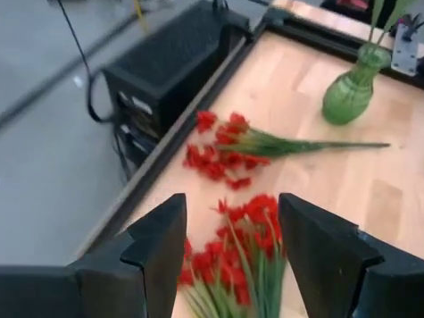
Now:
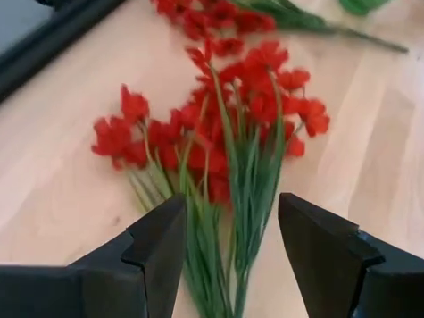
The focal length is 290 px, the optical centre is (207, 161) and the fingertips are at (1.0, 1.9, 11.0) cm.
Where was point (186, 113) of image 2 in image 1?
[215, 245]
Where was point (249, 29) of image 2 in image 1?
[253, 164]
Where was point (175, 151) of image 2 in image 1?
[211, 272]
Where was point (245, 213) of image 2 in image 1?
[262, 312]
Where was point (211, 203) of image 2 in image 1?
[238, 305]
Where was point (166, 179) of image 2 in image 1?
[208, 291]
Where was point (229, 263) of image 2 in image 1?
out of view
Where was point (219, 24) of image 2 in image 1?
[231, 166]
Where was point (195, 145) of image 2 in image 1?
[223, 269]
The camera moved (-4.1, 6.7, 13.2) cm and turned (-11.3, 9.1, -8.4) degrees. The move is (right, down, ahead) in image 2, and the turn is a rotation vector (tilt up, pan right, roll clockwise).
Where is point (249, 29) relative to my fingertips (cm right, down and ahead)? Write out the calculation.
In image 1: (253, 164)
Lens distortion: small
Without the rotation = (253, 164) rotated by (11.3, -9.1, 8.4) degrees = (210, 110)
Parallax in y = 110 - 29 = 81 px
Pixels from centre = 110 - 161 = -51 px
Depth = (focal length * move down - pixels from centre * move ahead) / parallax = (290 * 6.7 - (-51) * 13.2) / 81 = (1943 - (-673.2)) / 81 = 2616.2 / 81 = 32.3 cm
Right of the camera = (x - centre x) * depth / focal length = (249 - 207) * 32.3 / 290 = 4.7 cm
Down from the camera = (y - centre y) * depth / focal length = (29 - 161) * 32.3 / 290 = -14.7 cm
From the fingertips = (right, down, depth) - fingertips = (4.7, -14.7, 32.3) - (1.0, 1.9, 11.0) = (3.7, -16.6, 21.3) cm
Between the fingers? no
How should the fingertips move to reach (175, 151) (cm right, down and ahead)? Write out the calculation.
In image 1: (211, 272)
Lens distortion: small
Without the rotation = (211, 272) rotated by (11.3, -9.1, 8.4) degrees = (154, 208)
Parallax in y = 208 - 151 = 57 px
Pixels from centre = 208 - 161 = 47 px
Depth = (focal length * move down - pixels from centre * move ahead) / parallax = (290 * 6.7 - 47 * 13.2) / 57 = (1943 - 620.4) / 57 = 1322.6 / 57 = 23.2 cm
Right of the camera = (x - centre x) * depth / focal length = (175 - 207) * 23.2 / 290 = -2.6 cm
Down from the camera = (y - centre y) * depth / focal length = (151 - 161) * 23.2 / 290 = -0.8 cm
From the fingertips = (right, down, depth) - fingertips = (-2.6, -0.8, 23.2) - (1.0, 1.9, 11.0) = (-3.6, -2.7, 12.2) cm
Between the fingers? no
